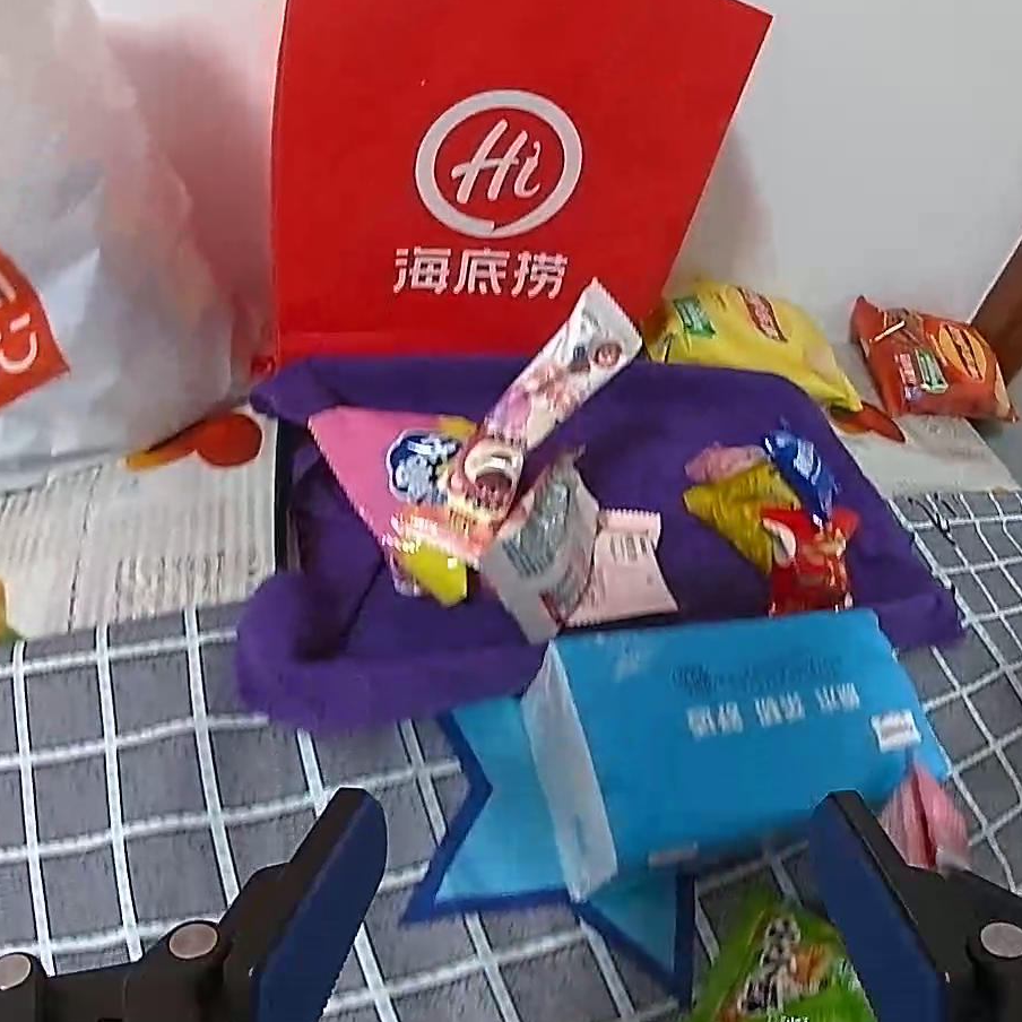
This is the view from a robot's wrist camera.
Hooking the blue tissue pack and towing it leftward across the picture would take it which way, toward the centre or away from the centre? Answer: Toward the centre
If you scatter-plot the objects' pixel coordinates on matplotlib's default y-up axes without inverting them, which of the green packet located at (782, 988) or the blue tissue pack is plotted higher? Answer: The green packet
